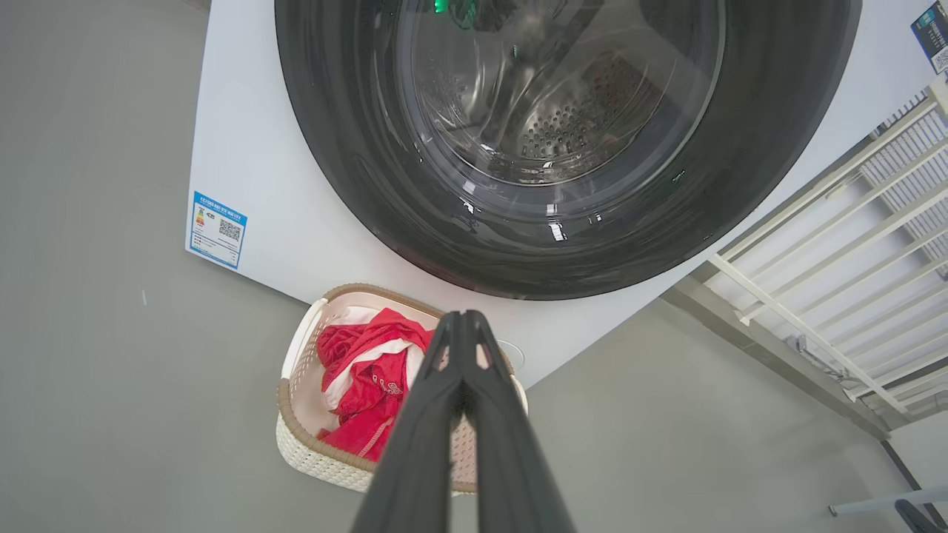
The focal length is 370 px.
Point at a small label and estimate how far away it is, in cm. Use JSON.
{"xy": [218, 224], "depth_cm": 49.0}
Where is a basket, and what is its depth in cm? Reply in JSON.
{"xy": [311, 456], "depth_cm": 33.4}
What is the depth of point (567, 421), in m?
0.717
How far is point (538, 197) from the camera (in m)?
0.443
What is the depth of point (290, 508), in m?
0.404
